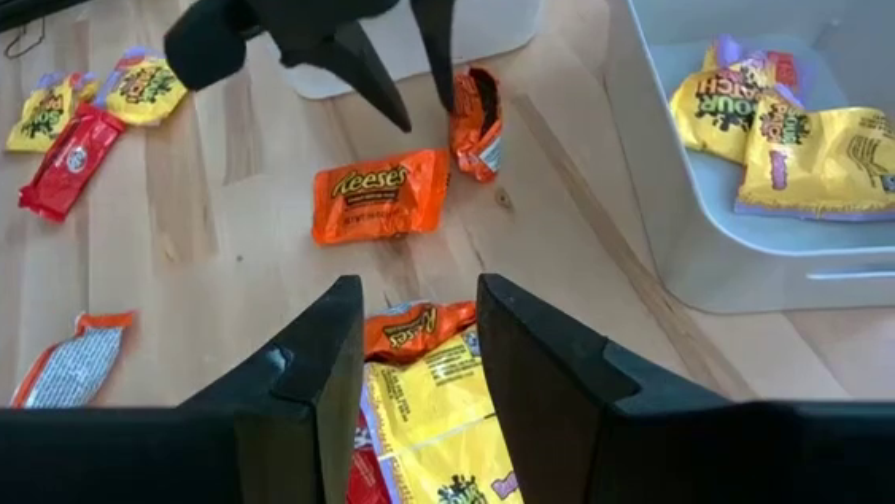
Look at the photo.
- finger alignment to the white bin near x=805, y=5 (centimeters; positive means right and down): 24, -7
- the orange candy near x=380, y=196/the red candy near x=77, y=153 closer to jaws: orange candy
- the white bin near x=805, y=5 ahead of fingertips along the gripper's pointing direction (centimeters): 23
- lateral correction for the yellow candy packet near x=819, y=177 (centimeters; use signs: + is right): 20
